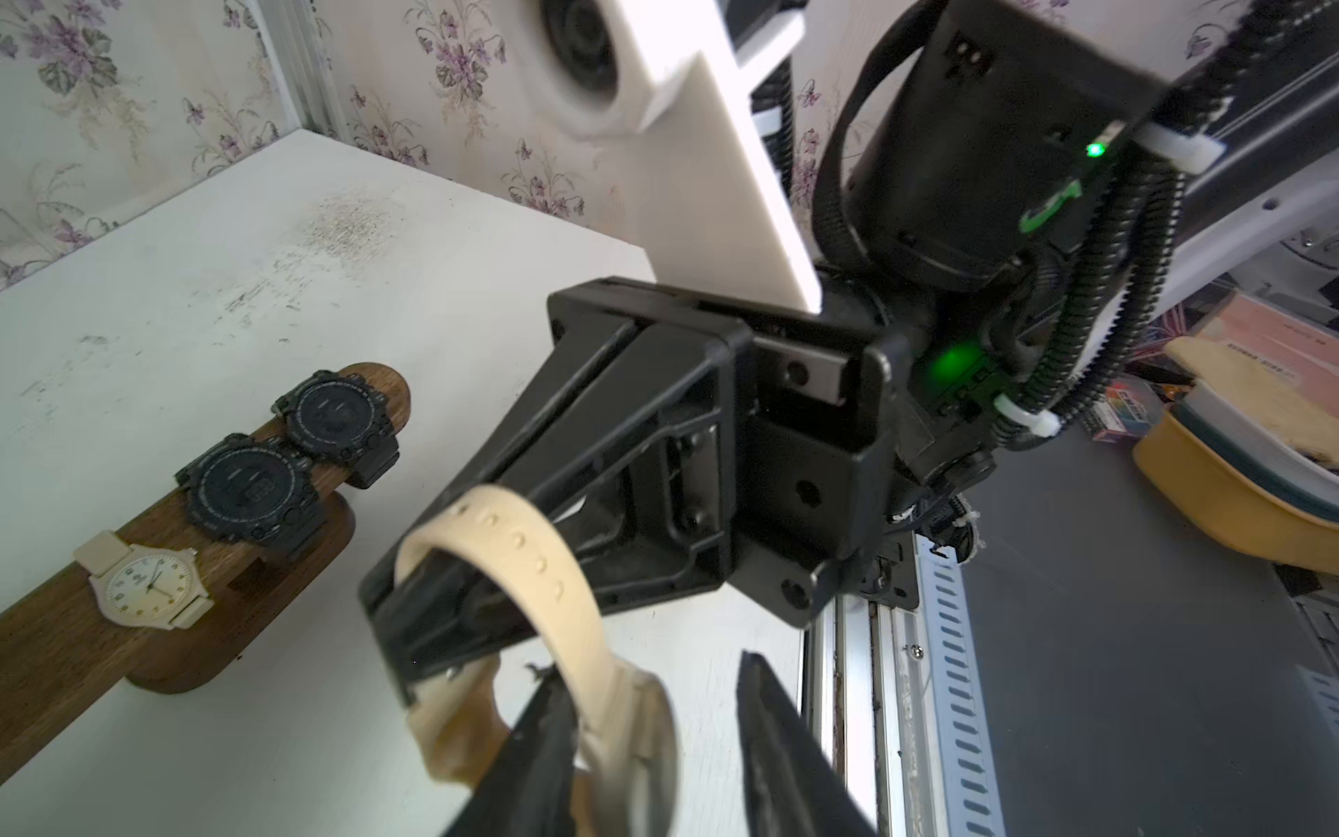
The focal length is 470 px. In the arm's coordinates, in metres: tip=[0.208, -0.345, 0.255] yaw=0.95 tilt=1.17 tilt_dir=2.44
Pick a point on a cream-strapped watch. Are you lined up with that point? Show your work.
Cream-strapped watch: at (490, 527)
Spot straight below the gripper: (662, 678)
Offset right in the picture ≈ -0.033 m
Offset up in the picture ≈ 0.014 m
Picture right, in the arm's axes = (cos(yaw), sin(yaw)) = (cos(0.95), sin(0.95)) = (0.582, 0.813)
Picture up, in the arm's axes = (-sin(yaw), cos(yaw)) = (-0.813, 0.582)
Move = offset right * picture right + offset up * picture up = -0.033 * (0.582, 0.813) + 0.014 * (-0.813, 0.582) = (-0.031, -0.019) m
Goal = tip + move = (0.208, -0.345) + (-0.031, -0.019) = (0.177, -0.364) m
Distance to move = sqrt((-0.031)^2 + (-0.019)^2) = 0.036 m
Lined up (within 0.02 m)? 0.036 >= 0.02, so no
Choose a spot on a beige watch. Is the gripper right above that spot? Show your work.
Beige watch: at (146, 582)
Spot straight below the gripper: (662, 678)
Offset right in the picture ≈ -0.216 m
Offset up in the picture ≈ 0.060 m
Picture right, in the arm's axes = (cos(yaw), sin(yaw)) = (cos(0.95), sin(0.95)) = (0.582, 0.813)
Picture up, in the arm's axes = (-sin(yaw), cos(yaw)) = (-0.813, 0.582)
Move = offset right * picture right + offset up * picture up = -0.216 * (0.582, 0.813) + 0.060 * (-0.813, 0.582) = (-0.174, -0.141) m
Goal = tip + move = (0.208, -0.345) + (-0.174, -0.141) = (0.034, -0.486) m
Distance to move = sqrt((-0.174)^2 + (-0.141)^2) = 0.224 m
Lined up (within 0.02 m)? 0.224 >= 0.02, so no
